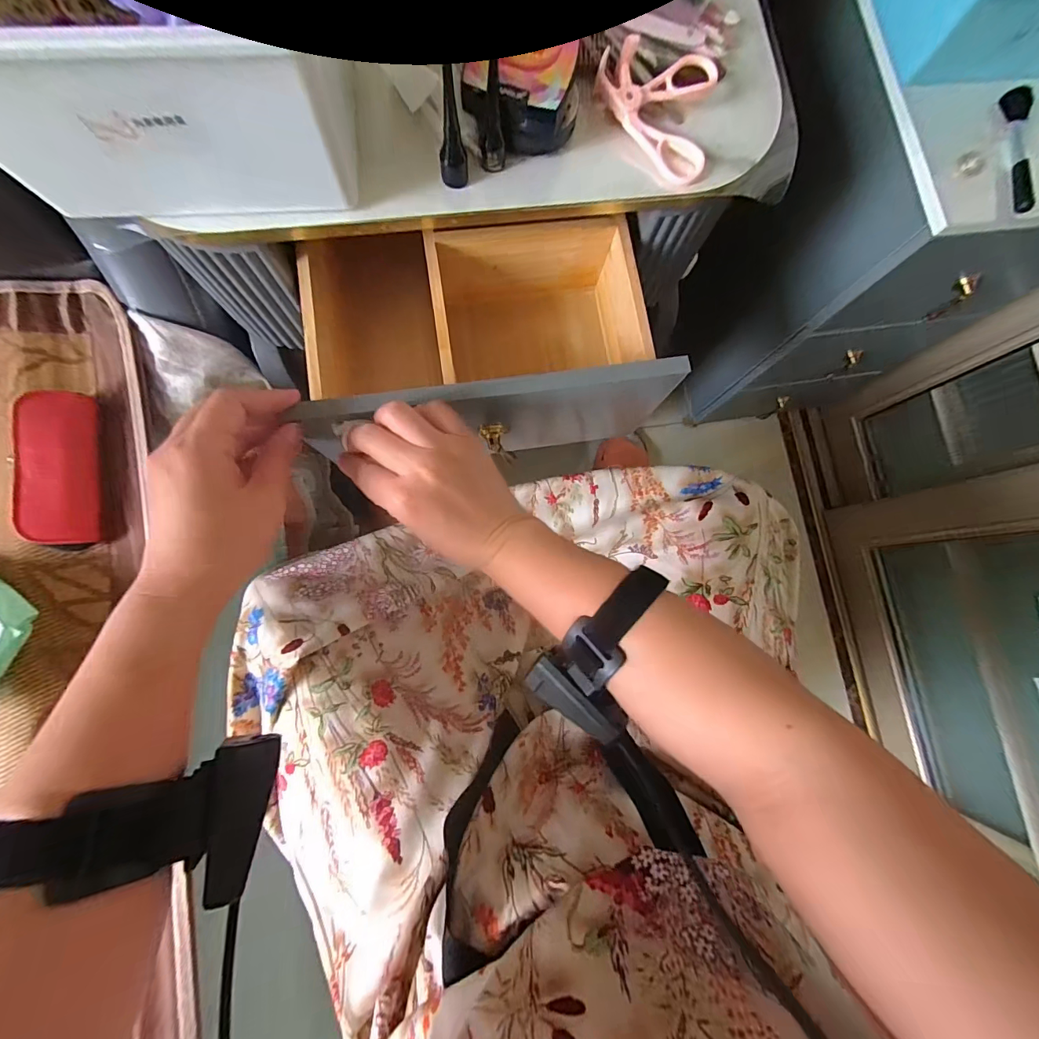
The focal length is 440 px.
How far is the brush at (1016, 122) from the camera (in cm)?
39.5
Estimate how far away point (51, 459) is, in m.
0.37
